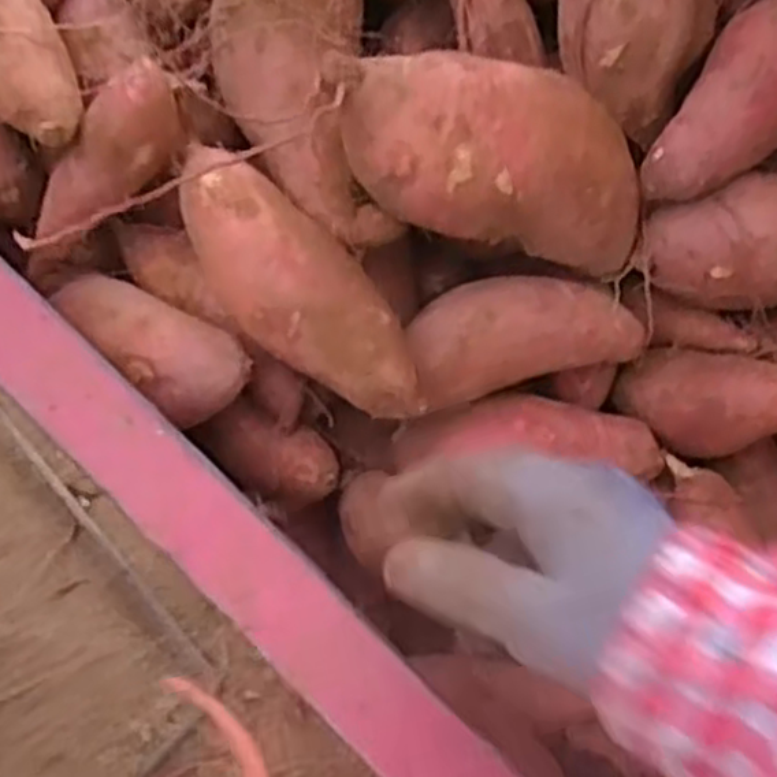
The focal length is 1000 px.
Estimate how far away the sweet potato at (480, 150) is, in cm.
47.5
